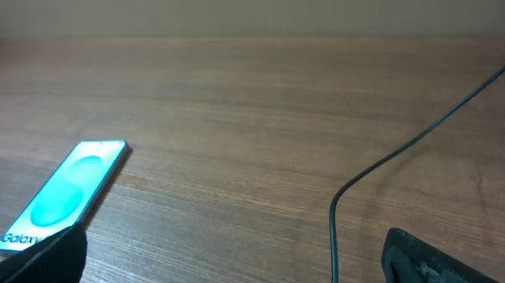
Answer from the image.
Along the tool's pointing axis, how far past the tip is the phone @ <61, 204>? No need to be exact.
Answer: 6 in.
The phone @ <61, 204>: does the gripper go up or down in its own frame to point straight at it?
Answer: Go down.
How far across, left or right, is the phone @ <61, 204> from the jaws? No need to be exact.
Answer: Best guess: 7 in left.
